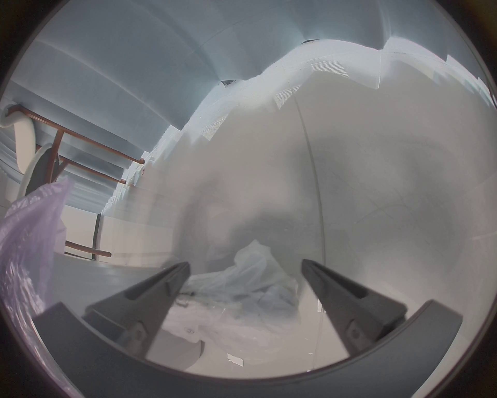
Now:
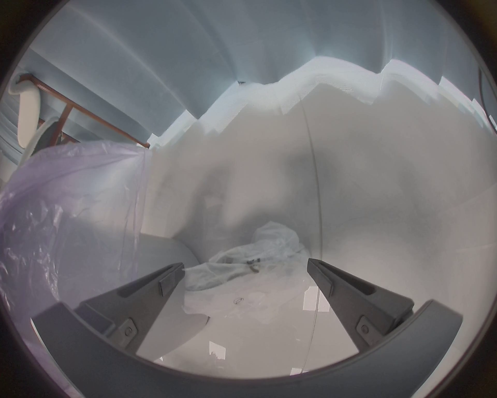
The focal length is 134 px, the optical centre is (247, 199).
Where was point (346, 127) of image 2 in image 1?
[354, 118]
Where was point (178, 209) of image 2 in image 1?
[168, 233]
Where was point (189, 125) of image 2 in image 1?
[180, 135]
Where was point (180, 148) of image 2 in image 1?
[169, 163]
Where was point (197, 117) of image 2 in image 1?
[180, 128]
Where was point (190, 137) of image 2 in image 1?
[178, 150]
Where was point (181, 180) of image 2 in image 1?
[170, 200]
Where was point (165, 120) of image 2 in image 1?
[154, 134]
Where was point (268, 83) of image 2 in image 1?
[251, 77]
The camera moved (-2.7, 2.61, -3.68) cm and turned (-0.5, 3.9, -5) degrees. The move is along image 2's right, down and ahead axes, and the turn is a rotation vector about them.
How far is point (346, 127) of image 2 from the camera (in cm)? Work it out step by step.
Match in image 1: (354, 118)
Lens distortion: too large to triangulate
Estimated depth ≈ 15.5 cm
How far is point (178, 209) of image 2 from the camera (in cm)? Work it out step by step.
Match in image 1: (168, 233)
Lens distortion: too large to triangulate
Estimated depth ≈ 24.2 cm
